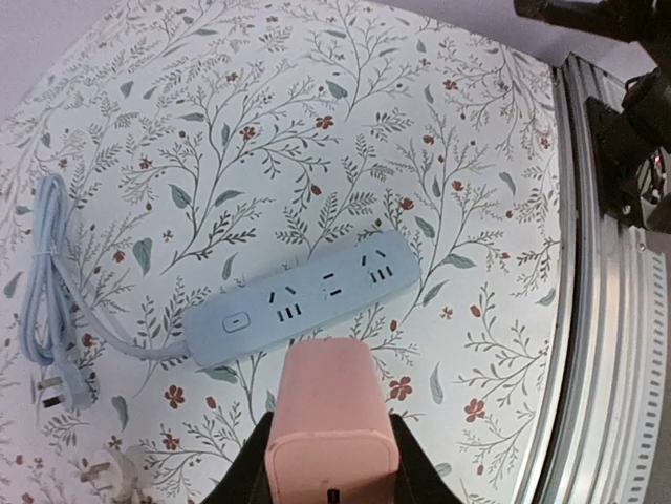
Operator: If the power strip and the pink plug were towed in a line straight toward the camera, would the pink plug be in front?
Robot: yes
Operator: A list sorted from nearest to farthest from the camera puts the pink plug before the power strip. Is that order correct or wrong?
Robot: correct
